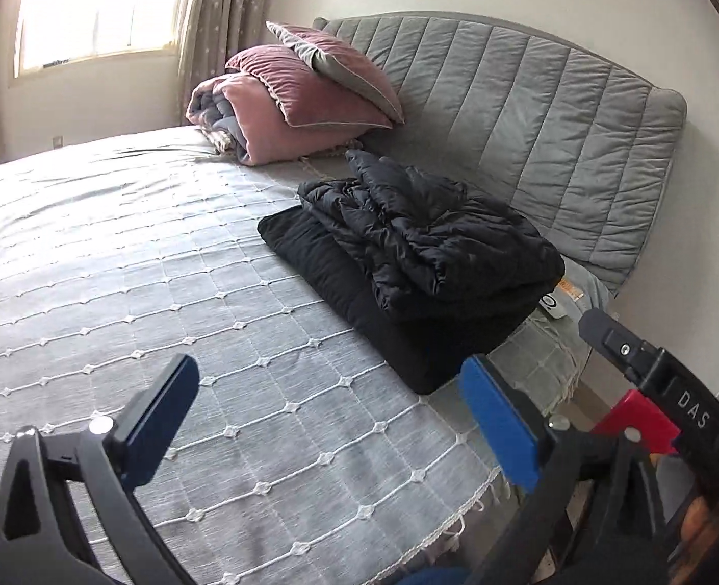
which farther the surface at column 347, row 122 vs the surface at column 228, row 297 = surface at column 347, row 122
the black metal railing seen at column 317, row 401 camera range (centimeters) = No black metal railing in this image
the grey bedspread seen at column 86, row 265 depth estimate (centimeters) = 36.9
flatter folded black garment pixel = column 331, row 275
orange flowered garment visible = No
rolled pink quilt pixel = column 239, row 117
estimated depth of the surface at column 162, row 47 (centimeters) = 154.3
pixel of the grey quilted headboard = column 545, row 117
